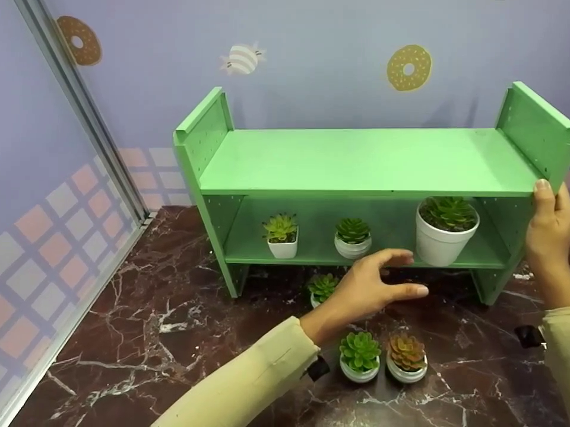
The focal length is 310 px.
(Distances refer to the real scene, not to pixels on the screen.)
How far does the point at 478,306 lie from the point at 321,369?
357mm

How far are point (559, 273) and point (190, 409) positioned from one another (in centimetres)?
46.9

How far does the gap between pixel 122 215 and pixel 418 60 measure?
0.816 metres

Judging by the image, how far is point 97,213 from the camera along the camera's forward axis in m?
0.803

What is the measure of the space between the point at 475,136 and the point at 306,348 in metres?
0.456

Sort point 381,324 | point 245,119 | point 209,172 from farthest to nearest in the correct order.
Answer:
point 245,119 > point 381,324 > point 209,172

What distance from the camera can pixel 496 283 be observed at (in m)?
0.510

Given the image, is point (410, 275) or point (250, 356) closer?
point (250, 356)

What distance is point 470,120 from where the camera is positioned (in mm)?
657

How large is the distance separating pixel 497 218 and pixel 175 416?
595mm

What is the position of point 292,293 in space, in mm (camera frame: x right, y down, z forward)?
(16, 165, 636)

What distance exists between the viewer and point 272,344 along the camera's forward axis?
367 mm

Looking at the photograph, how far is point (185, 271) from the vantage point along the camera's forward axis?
718 mm

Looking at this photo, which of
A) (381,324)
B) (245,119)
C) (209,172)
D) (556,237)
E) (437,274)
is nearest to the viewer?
(556,237)

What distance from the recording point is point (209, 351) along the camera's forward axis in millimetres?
560

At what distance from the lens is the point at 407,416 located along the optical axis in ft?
1.439

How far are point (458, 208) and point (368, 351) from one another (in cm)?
25.5

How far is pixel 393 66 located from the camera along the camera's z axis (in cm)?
61.5

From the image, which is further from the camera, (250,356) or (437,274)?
(437,274)

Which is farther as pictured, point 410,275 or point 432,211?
point 410,275

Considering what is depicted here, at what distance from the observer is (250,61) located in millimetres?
650

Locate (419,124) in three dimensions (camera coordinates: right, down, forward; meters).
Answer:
(0.302, -0.201, 0.676)

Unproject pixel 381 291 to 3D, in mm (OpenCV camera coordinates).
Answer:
(124, 100, 387)
